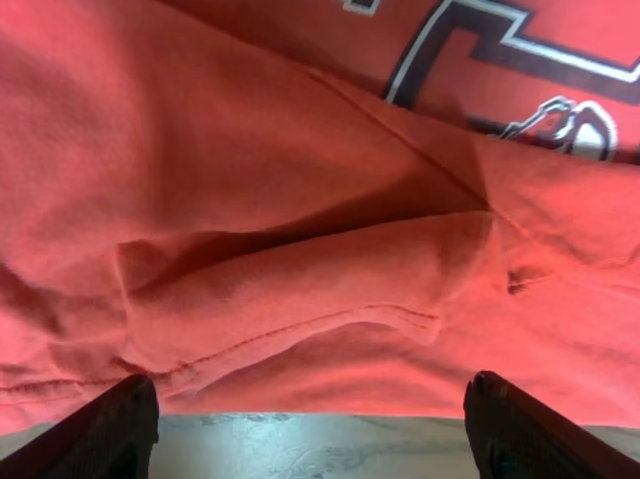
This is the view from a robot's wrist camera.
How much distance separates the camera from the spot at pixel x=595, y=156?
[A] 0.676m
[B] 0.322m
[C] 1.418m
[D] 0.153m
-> D
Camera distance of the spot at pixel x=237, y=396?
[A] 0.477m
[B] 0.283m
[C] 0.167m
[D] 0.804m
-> C
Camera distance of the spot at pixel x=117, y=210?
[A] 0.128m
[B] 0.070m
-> A
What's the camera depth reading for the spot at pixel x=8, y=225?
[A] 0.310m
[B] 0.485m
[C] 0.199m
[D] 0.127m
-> D
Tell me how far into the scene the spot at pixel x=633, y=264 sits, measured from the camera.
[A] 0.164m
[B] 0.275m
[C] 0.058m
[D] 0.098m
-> A
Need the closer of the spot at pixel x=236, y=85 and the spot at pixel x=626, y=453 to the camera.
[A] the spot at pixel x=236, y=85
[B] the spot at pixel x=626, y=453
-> A
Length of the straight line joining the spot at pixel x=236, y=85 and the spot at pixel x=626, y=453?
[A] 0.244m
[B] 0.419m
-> A
